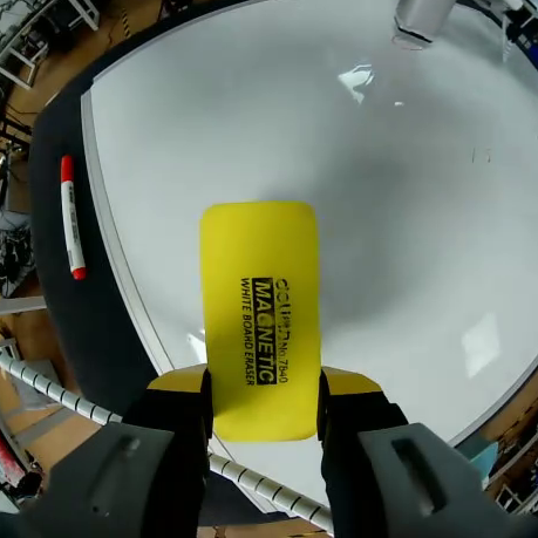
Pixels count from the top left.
<question>the yellow eraser seen at (x=260, y=245) broader than 3 centimetres</question>
<answer>yes</answer>
